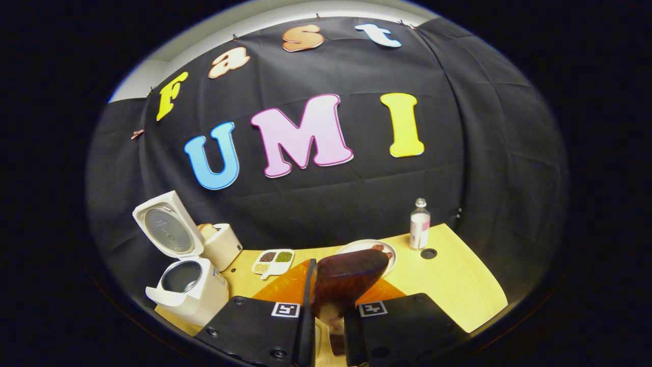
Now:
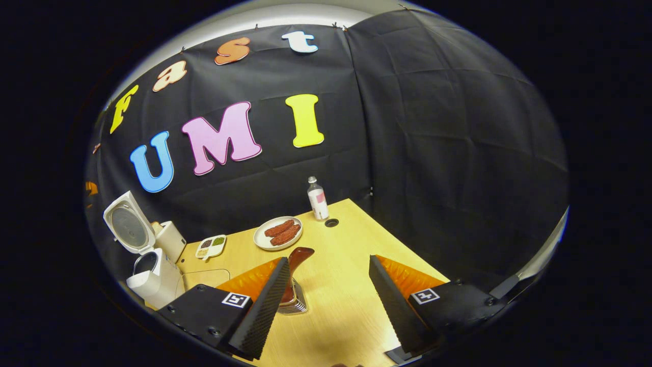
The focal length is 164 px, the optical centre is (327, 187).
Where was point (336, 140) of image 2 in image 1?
[435, 152]
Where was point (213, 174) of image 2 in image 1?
[288, 178]
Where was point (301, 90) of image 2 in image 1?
[396, 88]
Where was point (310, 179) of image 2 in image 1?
[419, 202]
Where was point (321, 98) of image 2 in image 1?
[420, 100]
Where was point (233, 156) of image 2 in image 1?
[317, 159]
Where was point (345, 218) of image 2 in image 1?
[443, 250]
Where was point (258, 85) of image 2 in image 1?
[344, 77]
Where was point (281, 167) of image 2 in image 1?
[375, 178]
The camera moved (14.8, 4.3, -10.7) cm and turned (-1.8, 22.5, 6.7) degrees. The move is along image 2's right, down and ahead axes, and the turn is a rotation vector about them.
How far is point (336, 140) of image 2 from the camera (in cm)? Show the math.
Same point in image 1: (435, 152)
Lens distortion: too large to triangulate
Estimated depth ≈ 83.1 cm
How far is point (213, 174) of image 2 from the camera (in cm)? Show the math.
Same point in image 1: (288, 178)
Lens distortion: too large to triangulate
Estimated depth ≈ 63.1 cm
